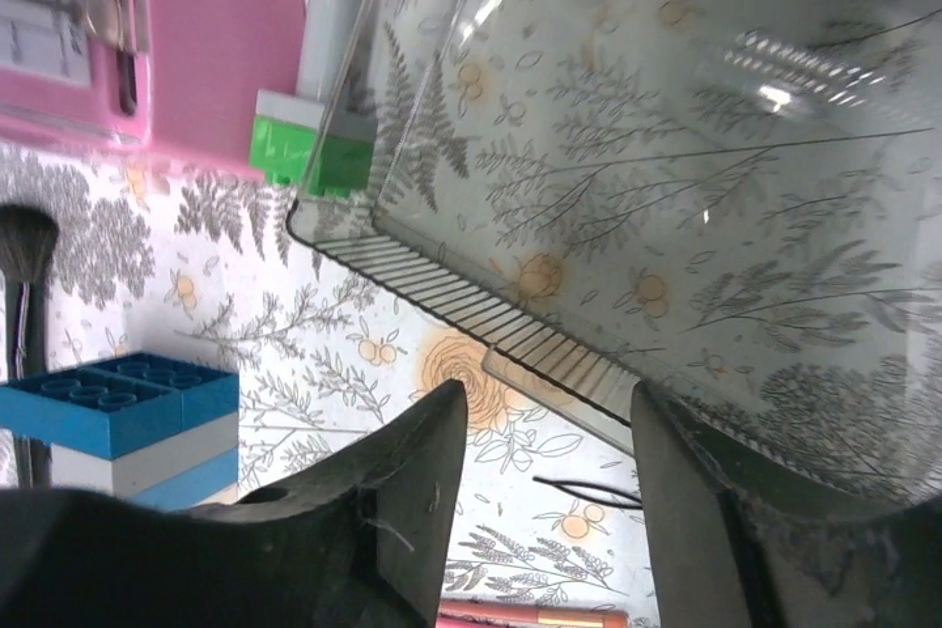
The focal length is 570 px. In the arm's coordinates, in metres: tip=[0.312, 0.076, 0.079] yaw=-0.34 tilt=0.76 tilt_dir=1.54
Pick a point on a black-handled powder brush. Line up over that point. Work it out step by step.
Black-handled powder brush: at (24, 228)
Going straight down, the gripper lands at: (605, 337)
Error right in the picture ~ -0.294 m
Error up in the picture ~ 0.045 m
Picture right, in the arm's axes = (cos(yaw), sin(yaw)) = (cos(-0.34), sin(-0.34)) = (0.943, -0.333)
Picture up, in the arm's axes = (-sin(yaw), cos(yaw)) = (0.333, 0.943)
Move = error right * picture right + error up * picture up = -0.294 * (0.943, -0.333) + 0.045 * (0.333, 0.943) = (-0.262, 0.140) m
Goal = tip + move = (0.312, 0.076) + (-0.262, 0.140) = (0.050, 0.216) m
Length of the move = sqrt((-0.262)**2 + 0.140**2) = 0.297 m
Lined up already (within 0.02 m)? 0.297 >= 0.02, so no
